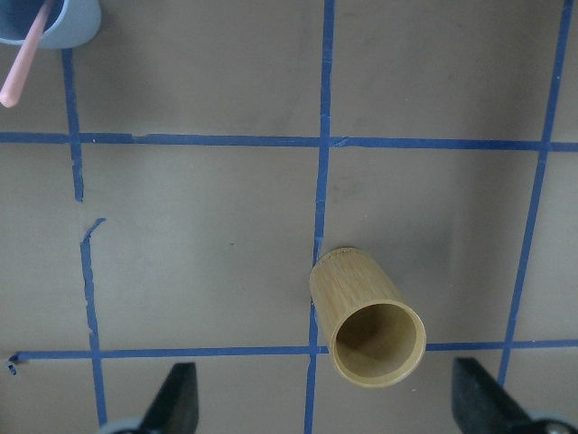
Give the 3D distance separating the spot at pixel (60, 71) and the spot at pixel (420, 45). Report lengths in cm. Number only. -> 34.5
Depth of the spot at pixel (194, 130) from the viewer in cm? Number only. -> 41.3
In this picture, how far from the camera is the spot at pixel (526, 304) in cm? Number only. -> 49.6
